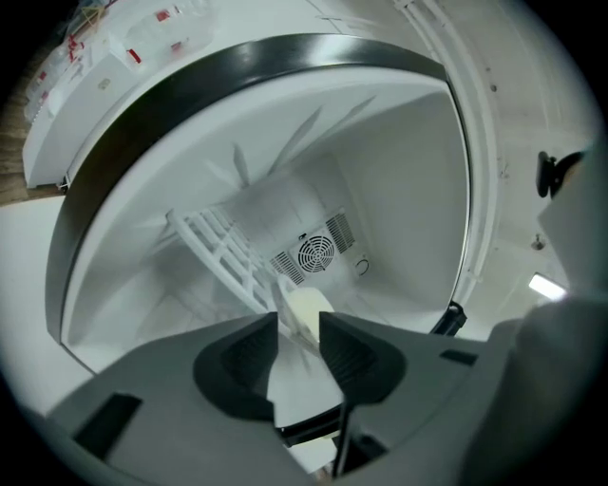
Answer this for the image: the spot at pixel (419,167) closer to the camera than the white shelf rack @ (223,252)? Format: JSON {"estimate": false}
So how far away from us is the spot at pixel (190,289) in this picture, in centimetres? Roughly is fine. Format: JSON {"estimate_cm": 22}
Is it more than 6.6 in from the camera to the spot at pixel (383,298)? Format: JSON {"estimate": true}
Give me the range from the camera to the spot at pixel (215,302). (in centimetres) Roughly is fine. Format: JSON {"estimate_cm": 25}
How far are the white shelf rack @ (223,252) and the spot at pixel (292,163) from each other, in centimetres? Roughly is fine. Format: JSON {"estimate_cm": 20}
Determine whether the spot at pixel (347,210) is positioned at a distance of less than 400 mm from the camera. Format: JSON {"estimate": true}
